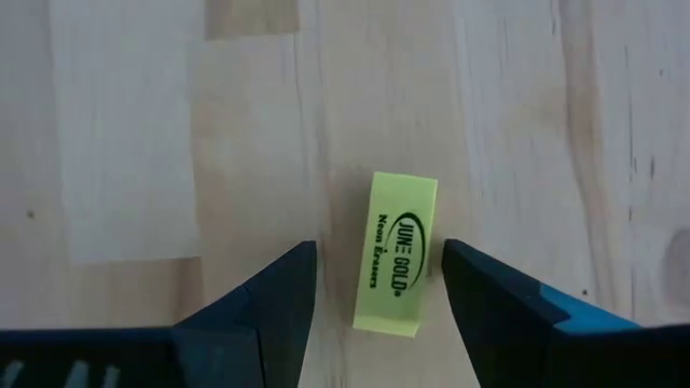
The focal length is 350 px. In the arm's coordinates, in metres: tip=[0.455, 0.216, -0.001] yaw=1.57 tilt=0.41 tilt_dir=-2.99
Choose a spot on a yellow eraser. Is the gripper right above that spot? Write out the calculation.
Yellow eraser: pixel (396, 251)
Going straight down, the gripper lands at: (385, 254)
Gap right in the picture ~ 0.003 m
Gap up in the picture ~ 0.002 m
Picture right, in the arm's axes = (cos(yaw), sin(yaw)) = (cos(1.57), sin(1.57)) = (0.001, 1.000)
Picture up, in the arm's axes = (-sin(yaw), cos(yaw)) = (-1.000, 0.001)
Move = gap right * picture right + gap up * picture up = 0.003 * (0.001, 1.000) + 0.002 * (-1.000, 0.001) = (-0.002, 0.003) m
New position = tip + move = (0.455, 0.216) + (-0.002, 0.003) = (0.453, 0.219) m
Distance to move = sqrt((-0.002)**2 + 0.003**2) = 0.004 m
Lined up (within 0.02 m)? 0.004 < 0.02, so yes
